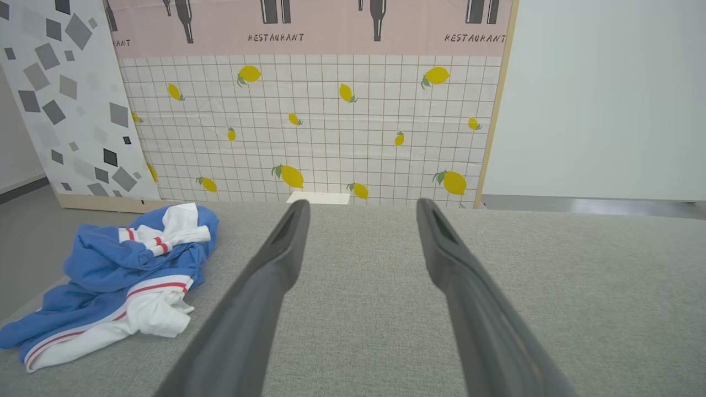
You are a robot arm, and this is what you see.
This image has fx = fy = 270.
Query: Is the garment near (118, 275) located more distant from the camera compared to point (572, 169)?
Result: No.
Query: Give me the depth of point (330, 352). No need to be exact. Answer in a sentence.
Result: In camera coordinates, point (330, 352) has a depth of 22cm.
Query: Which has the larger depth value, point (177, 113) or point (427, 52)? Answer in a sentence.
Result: Depth comparison of point (177, 113) and point (427, 52): the farther is point (177, 113).
